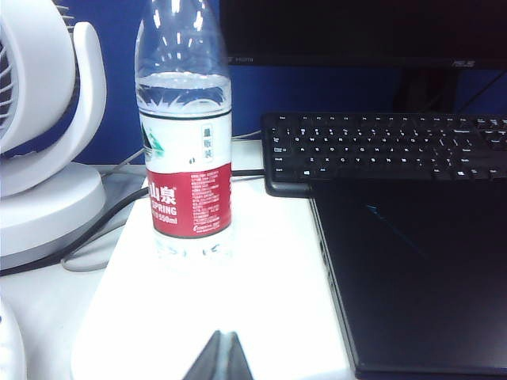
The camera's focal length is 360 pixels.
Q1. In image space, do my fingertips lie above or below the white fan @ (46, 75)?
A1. below

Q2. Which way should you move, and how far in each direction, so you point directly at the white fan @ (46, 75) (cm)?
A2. 19.2 centimetres to the left, then 1.1 centimetres up

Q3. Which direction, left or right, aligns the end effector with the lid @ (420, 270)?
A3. right

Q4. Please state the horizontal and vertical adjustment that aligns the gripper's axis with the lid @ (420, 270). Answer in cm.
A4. 12.2 centimetres to the right, then 9.5 centimetres down

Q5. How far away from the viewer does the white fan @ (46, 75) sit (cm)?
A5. 33.5 centimetres

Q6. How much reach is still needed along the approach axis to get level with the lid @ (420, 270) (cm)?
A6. 13.4 centimetres

